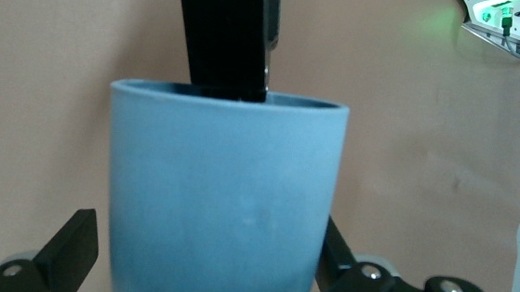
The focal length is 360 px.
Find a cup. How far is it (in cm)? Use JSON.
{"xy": [223, 184], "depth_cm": 10.0}
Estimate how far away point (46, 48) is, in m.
0.415
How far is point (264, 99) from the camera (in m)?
0.154
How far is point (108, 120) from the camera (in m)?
0.429
